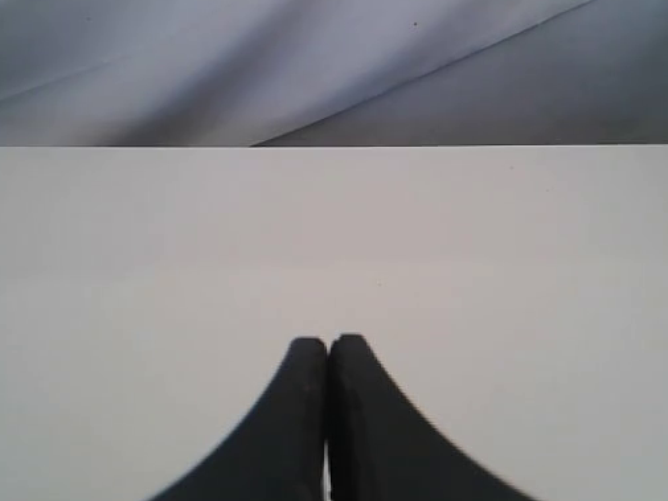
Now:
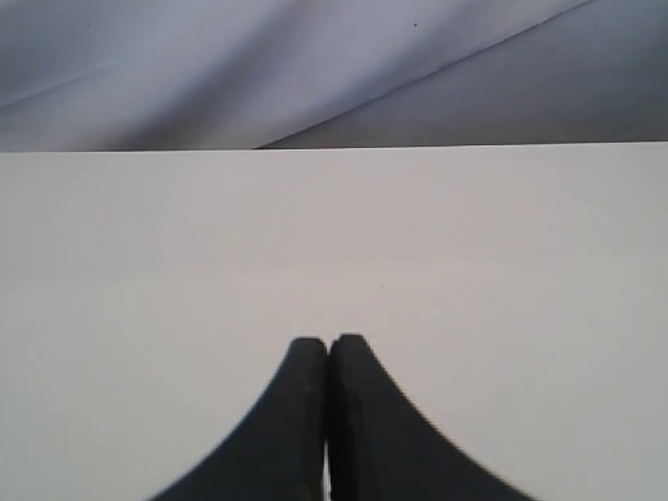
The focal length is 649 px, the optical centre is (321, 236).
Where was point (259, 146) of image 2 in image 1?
[257, 143]
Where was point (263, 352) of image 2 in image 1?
[264, 350]
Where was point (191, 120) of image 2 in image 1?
[191, 117]
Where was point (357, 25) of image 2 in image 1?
[358, 23]
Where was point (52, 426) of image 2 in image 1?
[54, 422]
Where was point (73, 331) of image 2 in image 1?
[75, 327]
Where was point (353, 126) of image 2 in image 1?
[353, 123]
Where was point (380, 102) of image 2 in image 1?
[379, 100]
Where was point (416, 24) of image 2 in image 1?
[416, 23]
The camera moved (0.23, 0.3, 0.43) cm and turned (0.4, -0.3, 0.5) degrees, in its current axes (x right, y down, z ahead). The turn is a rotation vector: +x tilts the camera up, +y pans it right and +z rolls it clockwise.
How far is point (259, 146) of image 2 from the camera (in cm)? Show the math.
In image 1: (257, 143)
Lens distortion: small
Corrected for the turn = (257, 143) rotated by (-0.4, 0.3, -0.5) degrees = (260, 148)
Parallax in y = 148 - 146 = 2 px, too small to triangulate
Estimated depth: about 96.6 cm
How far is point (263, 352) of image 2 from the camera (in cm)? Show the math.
In image 1: (264, 350)
Lens distortion: small
Corrected for the turn = (264, 350) rotated by (-0.4, 0.3, -0.5) degrees = (268, 355)
Parallax in x = 268 - 263 = 5 px, too small to triangulate
Estimated depth: about 41.0 cm
